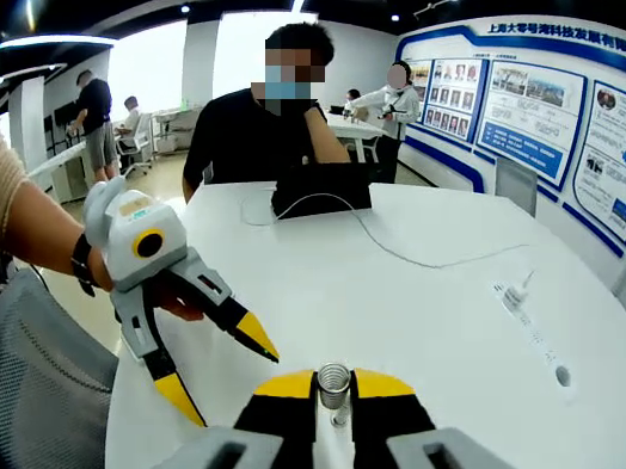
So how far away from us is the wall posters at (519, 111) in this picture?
154.2 centimeters

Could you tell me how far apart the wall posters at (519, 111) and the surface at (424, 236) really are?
228.3 centimeters

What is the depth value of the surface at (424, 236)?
49.5 centimeters

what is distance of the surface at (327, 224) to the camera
51.0 centimeters

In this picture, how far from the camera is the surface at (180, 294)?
21.3 centimeters

